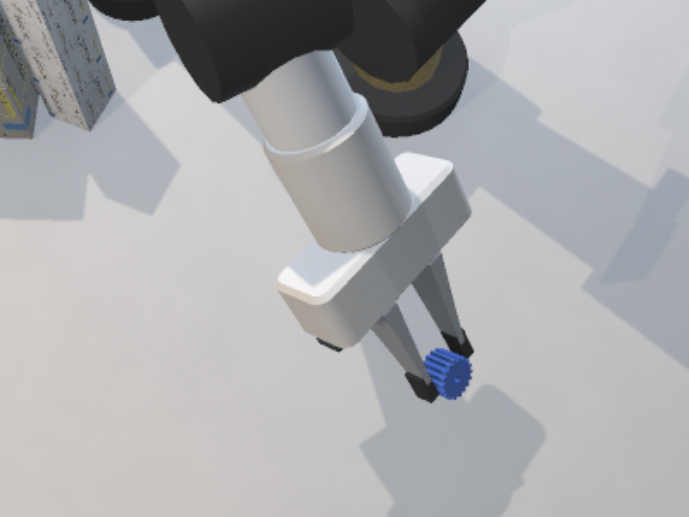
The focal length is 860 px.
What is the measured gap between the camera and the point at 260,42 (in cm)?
40.8

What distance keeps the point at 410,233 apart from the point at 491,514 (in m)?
0.29

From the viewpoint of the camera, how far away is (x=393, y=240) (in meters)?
0.51

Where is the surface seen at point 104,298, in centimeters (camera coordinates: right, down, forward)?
(-19.6, 3.3, 73.8)

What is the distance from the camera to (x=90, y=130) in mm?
791

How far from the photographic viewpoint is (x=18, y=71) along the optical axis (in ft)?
2.43

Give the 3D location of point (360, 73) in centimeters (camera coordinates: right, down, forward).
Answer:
(1.6, -16.9, 78.8)

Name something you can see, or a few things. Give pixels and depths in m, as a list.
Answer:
- gear (448, 373): 0.591 m

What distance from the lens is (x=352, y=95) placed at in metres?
0.47

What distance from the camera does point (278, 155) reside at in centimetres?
46.5

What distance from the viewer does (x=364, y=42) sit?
2.331ft

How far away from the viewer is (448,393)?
1.957 feet
